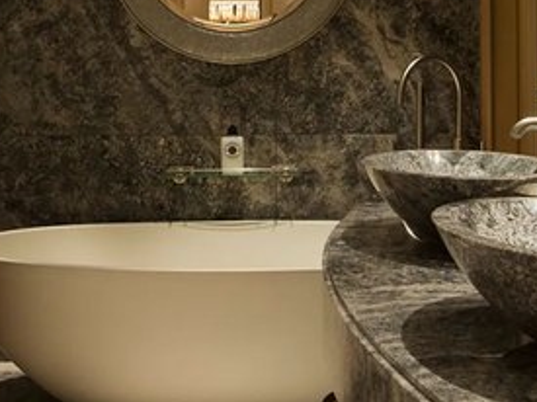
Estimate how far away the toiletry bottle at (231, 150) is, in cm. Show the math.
Edges: (232, 124), (232, 174)
True span ≈ 20.8 cm
Apparent span = 174 - 124 = 50 px
Focal length ≈ 870 px
Distance = focal length × true span / apparent span = 870 × 20.8 / 50 = 361.9 cm
